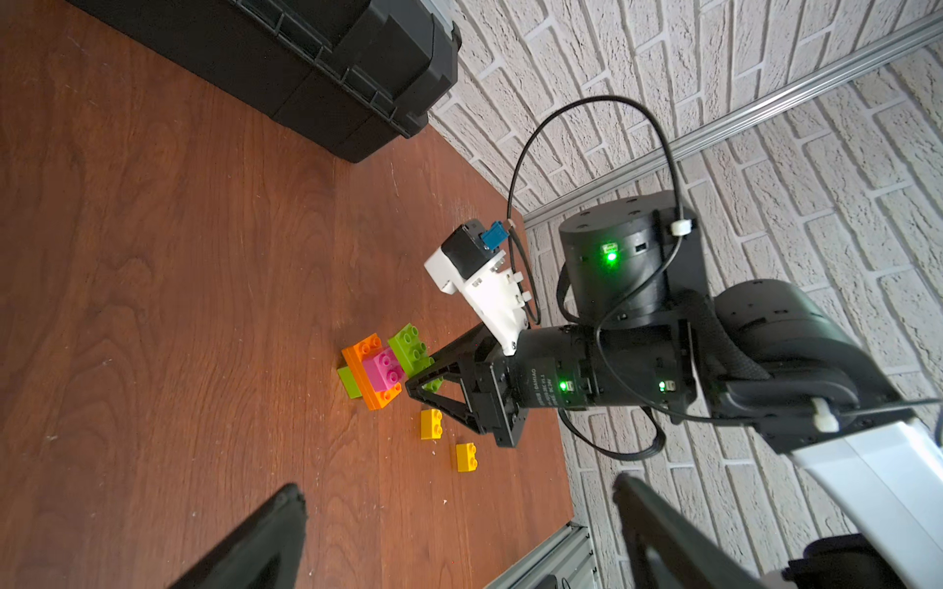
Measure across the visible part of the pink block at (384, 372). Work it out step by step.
Actual span ~ 3.3 cm
Edges: (375, 355), (392, 387)
Apparent span = sqrt((392 - 375)**2 + (387 - 355)**2) = 36 px
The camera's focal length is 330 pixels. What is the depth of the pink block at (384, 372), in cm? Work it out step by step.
Depth = focal length * actual span / apparent span = 330 * 3.3 / 36 = 30.2 cm
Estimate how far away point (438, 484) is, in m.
0.404
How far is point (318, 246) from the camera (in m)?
0.358
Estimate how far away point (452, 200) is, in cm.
63.7
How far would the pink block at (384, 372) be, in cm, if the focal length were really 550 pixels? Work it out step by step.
Depth = focal length * actual span / apparent span = 550 * 3.3 / 36 = 50.4 cm
